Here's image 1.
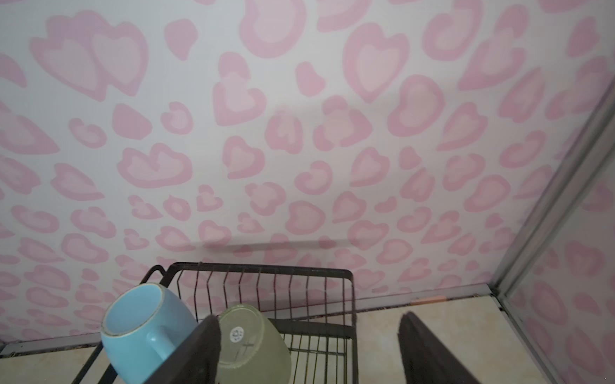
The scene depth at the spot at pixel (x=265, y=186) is 14 inches.
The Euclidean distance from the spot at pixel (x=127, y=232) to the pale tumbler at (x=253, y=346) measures 13 inches.
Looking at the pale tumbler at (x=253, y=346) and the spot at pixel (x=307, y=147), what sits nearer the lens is the pale tumbler at (x=253, y=346).
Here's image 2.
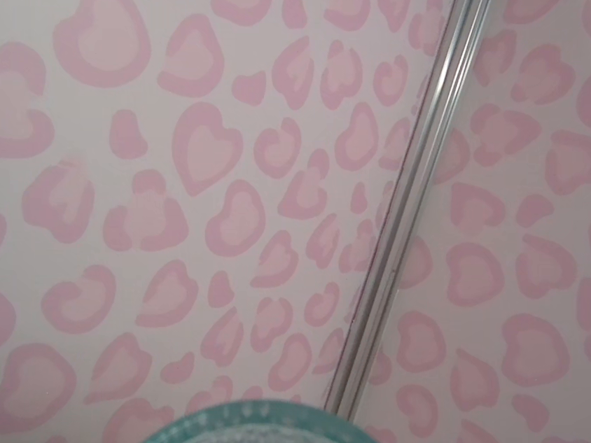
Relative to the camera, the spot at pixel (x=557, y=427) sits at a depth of 20 inches.
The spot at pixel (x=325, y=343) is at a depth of 24 inches.
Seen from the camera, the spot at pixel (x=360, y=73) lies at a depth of 21 inches.
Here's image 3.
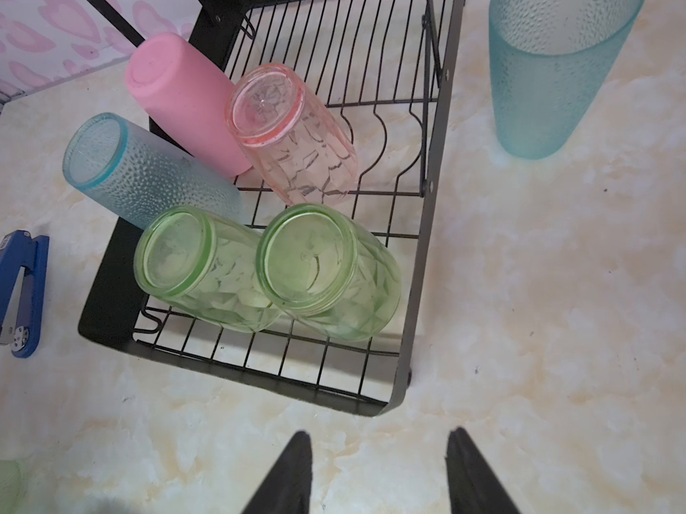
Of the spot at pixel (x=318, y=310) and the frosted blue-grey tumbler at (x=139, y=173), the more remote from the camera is the frosted blue-grey tumbler at (x=139, y=173).
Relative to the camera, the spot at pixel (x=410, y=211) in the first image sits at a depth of 16 inches.
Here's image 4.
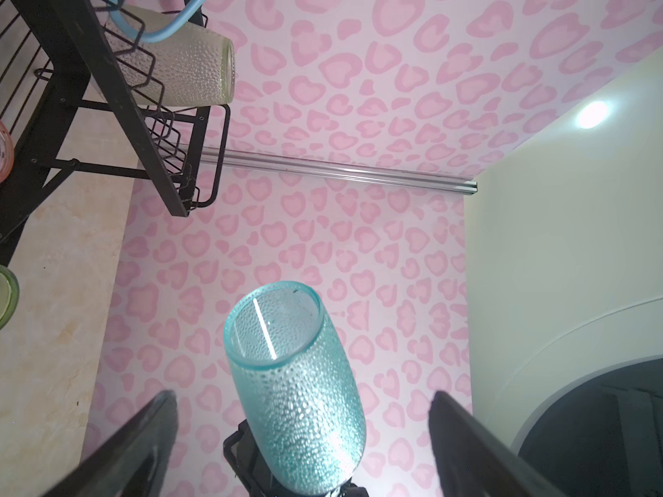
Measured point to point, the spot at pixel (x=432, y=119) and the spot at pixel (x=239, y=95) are 17 inches apart.
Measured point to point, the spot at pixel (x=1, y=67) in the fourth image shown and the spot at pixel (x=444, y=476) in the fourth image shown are 22 inches apart.
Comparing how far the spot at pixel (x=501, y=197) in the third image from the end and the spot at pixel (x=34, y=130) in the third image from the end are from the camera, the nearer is the spot at pixel (x=34, y=130) in the third image from the end.
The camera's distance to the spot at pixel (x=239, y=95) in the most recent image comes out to 22 inches.
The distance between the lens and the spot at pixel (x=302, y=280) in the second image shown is 22 inches.
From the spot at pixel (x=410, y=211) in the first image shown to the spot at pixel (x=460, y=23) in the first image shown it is 10 inches.
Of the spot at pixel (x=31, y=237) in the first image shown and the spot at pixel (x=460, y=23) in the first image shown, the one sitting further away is the spot at pixel (x=31, y=237) in the first image shown.
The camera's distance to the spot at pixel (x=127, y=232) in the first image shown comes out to 16 inches.
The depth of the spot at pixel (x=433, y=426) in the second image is 23 inches.
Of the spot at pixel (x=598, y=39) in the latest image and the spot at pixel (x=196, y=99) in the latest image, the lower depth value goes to the spot at pixel (x=196, y=99) in the latest image.
